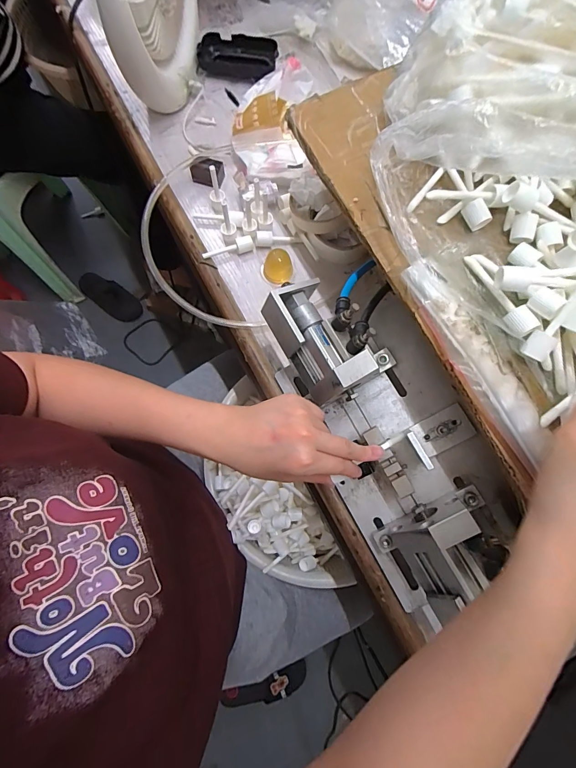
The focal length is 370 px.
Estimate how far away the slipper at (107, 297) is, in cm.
117.2
